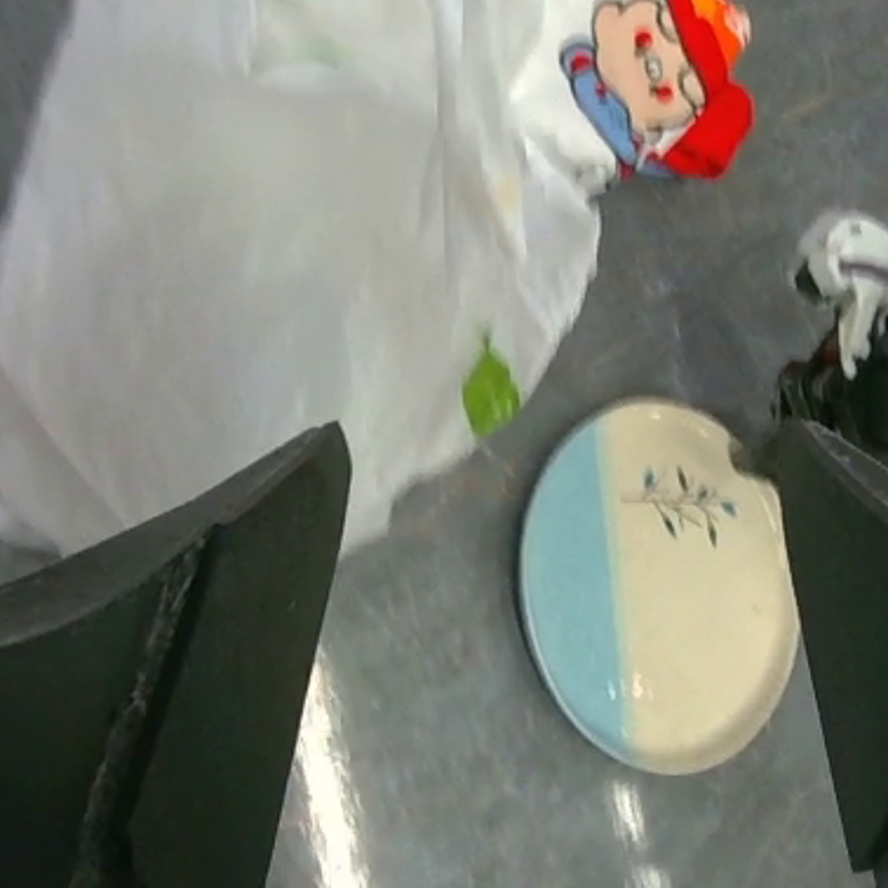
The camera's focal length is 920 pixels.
Question: Give me the range from the camera to the plastic bag at (287, 219).
A) 6.5 cm B) 10.6 cm C) 17.1 cm D) 27.6 cm
Answer: D

Question: Does reaching the plastic bag at (287, 219) mean moving the hand left or right?
A) right B) left
Answer: B

